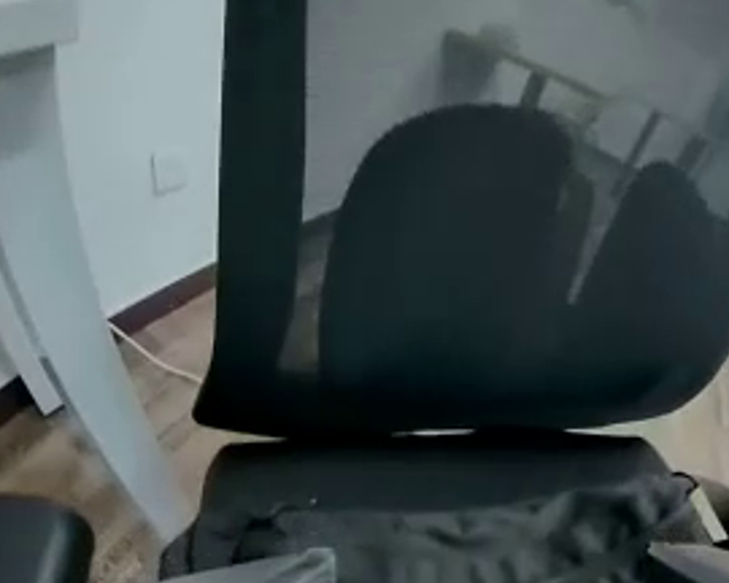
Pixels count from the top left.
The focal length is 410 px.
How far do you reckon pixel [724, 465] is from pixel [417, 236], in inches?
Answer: 55.1 inches
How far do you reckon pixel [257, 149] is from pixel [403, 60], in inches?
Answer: 3.5 inches
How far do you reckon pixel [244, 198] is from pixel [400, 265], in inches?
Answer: 3.8 inches
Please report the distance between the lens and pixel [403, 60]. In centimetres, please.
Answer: 21.0 centimetres
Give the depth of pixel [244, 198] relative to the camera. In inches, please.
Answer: 9.2 inches
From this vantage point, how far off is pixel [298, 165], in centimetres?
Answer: 23.1 centimetres
